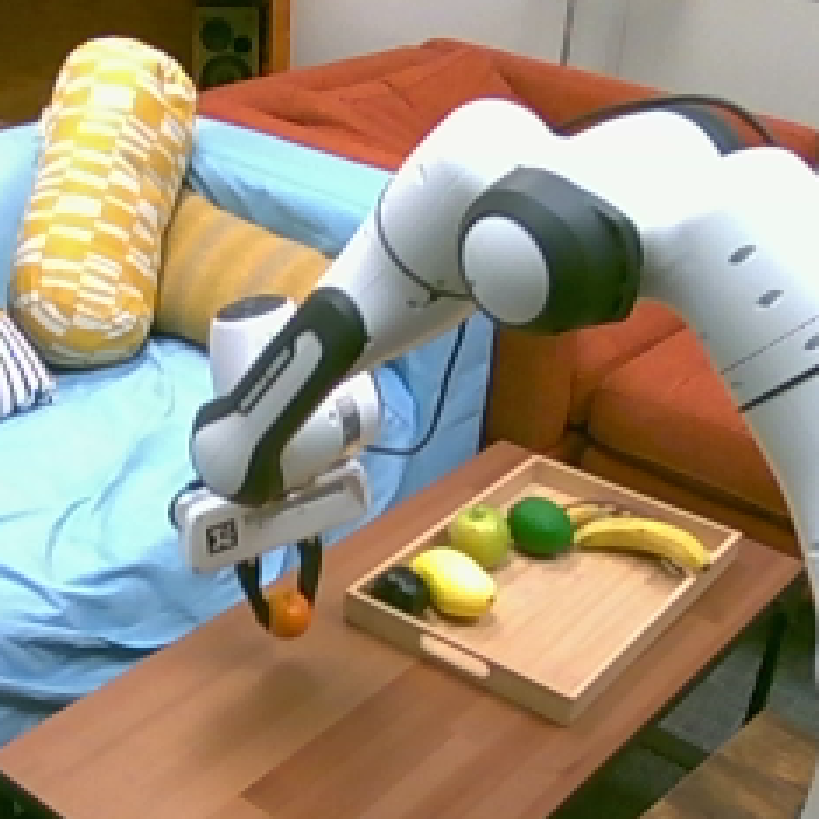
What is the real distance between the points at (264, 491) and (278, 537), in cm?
20.6
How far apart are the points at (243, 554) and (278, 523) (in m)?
0.046
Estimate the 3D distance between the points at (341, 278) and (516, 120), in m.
0.177
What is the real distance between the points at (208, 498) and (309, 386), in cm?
27.7
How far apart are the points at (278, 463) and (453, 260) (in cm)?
23.9
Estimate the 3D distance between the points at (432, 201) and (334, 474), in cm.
41.4
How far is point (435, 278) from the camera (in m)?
0.993
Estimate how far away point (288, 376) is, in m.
1.084
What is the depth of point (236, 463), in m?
1.157
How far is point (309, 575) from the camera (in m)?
1.421
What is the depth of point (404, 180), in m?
1.021
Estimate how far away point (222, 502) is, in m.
1.326
